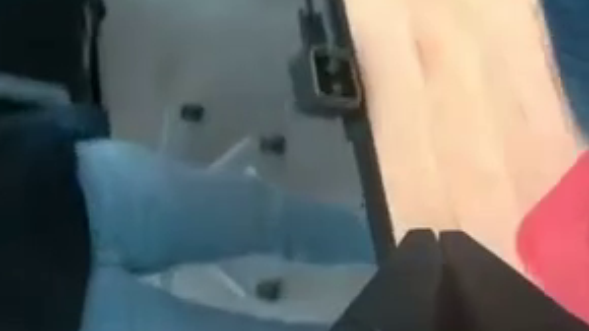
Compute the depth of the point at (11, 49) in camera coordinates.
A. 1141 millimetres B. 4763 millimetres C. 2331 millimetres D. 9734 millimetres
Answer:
C
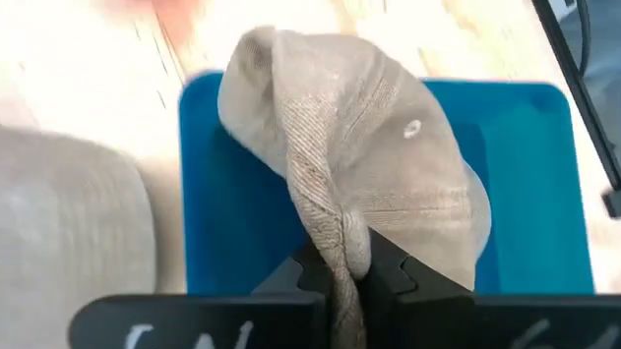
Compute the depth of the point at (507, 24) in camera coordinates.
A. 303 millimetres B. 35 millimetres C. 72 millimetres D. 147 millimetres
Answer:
A
